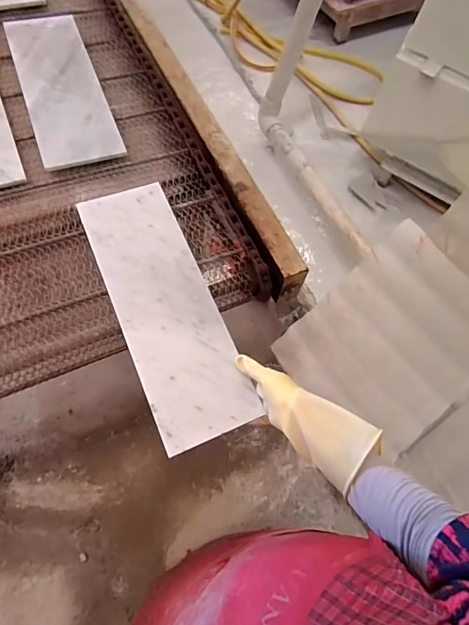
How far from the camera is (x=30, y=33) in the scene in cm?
96.6

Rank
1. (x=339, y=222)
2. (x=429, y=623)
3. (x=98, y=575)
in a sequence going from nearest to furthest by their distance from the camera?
(x=429, y=623) → (x=98, y=575) → (x=339, y=222)

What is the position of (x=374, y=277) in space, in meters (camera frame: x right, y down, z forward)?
(0.507, -0.127, 1.472)

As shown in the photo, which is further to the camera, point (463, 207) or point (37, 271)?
point (463, 207)

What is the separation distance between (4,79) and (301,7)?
1458mm

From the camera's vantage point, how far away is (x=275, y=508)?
124.4cm

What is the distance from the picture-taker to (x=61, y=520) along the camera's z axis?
116.6 cm

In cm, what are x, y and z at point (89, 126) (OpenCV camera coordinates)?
(-29.7, -38.3, 83.1)

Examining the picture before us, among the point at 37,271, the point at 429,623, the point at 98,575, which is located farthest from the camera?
the point at 98,575

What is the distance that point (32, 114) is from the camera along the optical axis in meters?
0.837

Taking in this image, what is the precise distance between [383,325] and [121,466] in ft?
3.286

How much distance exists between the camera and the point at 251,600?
14.31 inches

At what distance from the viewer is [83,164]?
0.802 meters

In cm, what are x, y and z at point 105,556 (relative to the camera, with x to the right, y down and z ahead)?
(-36.6, 69.3, 114.8)

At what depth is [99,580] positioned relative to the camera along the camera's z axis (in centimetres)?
112.1

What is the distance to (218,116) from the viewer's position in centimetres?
236.6

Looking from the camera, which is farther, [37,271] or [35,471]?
[35,471]

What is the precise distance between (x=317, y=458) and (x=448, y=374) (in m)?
1.095

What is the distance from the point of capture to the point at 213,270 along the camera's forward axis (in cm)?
72.6

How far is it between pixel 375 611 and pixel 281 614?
0.093 metres

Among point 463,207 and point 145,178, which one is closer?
point 145,178

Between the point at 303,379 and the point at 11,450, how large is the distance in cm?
93.6

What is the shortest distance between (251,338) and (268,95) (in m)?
1.307
